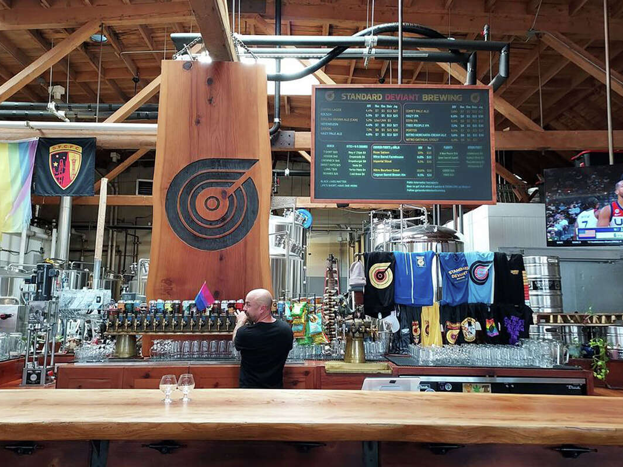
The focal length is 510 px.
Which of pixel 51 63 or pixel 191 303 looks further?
pixel 51 63

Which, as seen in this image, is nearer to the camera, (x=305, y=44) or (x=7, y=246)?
(x=305, y=44)

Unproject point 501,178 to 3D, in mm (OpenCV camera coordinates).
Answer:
(4774, -1369, 12707)

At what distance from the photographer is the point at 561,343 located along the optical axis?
18.5 feet

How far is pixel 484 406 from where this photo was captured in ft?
7.00

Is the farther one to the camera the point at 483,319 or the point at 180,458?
the point at 483,319

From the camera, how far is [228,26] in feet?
12.7

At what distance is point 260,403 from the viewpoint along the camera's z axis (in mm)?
2153

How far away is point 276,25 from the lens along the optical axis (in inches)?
234

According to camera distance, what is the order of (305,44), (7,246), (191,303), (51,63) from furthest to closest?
1. (7,246)
2. (51,63)
3. (305,44)
4. (191,303)

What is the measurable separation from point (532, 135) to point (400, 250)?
8.16ft

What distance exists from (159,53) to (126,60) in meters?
0.56

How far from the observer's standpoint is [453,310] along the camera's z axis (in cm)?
576

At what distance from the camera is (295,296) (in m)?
10.9

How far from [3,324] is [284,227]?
5339 mm

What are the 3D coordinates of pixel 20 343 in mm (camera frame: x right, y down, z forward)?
(-3316, 1253, 5791)

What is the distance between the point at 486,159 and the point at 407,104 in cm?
89

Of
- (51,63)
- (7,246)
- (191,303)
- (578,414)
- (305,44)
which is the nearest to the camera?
(578,414)

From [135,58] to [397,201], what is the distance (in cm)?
639

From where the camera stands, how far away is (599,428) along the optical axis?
180 cm

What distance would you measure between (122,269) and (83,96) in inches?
245

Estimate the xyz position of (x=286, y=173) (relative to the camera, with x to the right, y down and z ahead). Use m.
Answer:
(-0.59, -1.43, 12.14)

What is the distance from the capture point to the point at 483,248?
8004 millimetres
